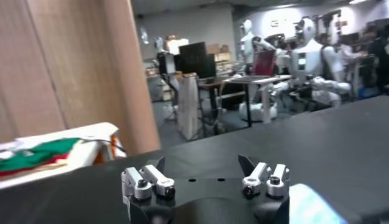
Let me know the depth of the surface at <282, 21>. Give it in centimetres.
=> 603 cm
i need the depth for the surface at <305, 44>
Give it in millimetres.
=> 1912 mm
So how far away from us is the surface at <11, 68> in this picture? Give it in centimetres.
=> 150 cm
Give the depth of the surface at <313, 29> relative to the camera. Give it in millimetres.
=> 1845 mm
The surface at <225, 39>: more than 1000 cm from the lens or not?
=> no
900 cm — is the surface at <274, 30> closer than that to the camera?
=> yes
